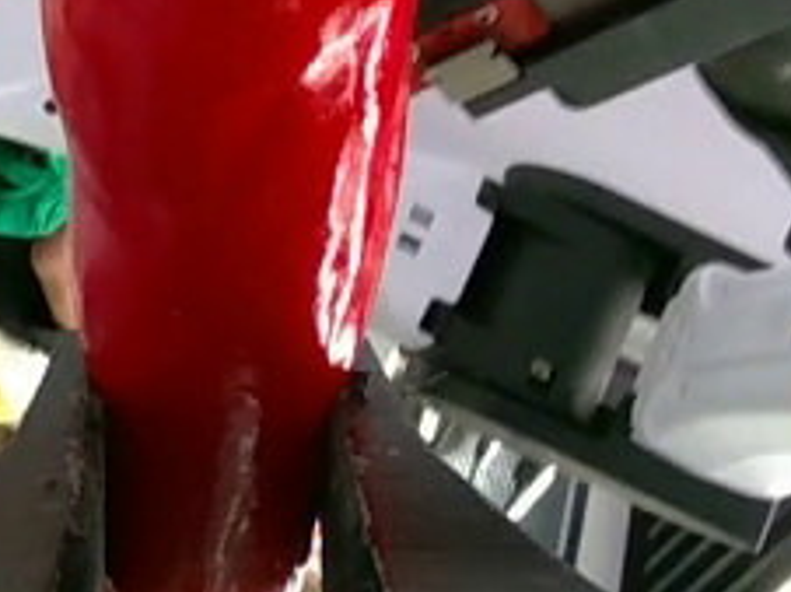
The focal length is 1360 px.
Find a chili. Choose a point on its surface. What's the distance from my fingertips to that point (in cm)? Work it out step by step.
Where the fingertips would meet: pixel (201, 298), depth ≈ 14.9 cm
Chili: pixel (232, 61), depth ≈ 9.9 cm
Forward = object depth − fingertip depth = 9.9 − 14.9 = -5.0 cm
Right of the fingertips ≈ 0.3 cm
Down from the fingertips ≈ -2.3 cm
Distance = √(forward² + right² + down²) = √((-5.0)² + 0.3² + (-2.3)²) = 5.5 cm
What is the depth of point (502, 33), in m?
0.155
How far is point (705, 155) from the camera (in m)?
0.396
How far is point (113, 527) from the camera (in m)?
0.125
